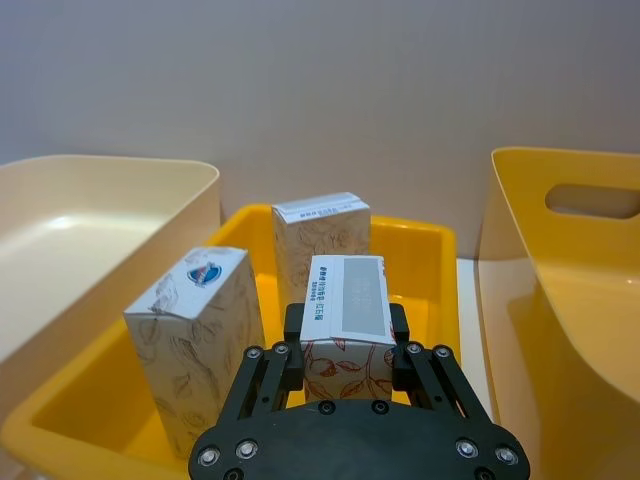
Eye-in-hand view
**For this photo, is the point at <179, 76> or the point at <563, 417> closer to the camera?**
Looks like the point at <563, 417>.

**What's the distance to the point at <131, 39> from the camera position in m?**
The point at <131, 39> sits about 0.386 meters away.

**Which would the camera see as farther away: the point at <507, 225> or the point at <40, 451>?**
The point at <507, 225> lies farther out.

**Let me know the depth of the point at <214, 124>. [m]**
Looks like 0.408 meters.

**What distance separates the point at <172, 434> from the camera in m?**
I'd estimate 0.200 meters.

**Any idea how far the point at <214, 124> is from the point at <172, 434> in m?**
I get 0.305 meters.

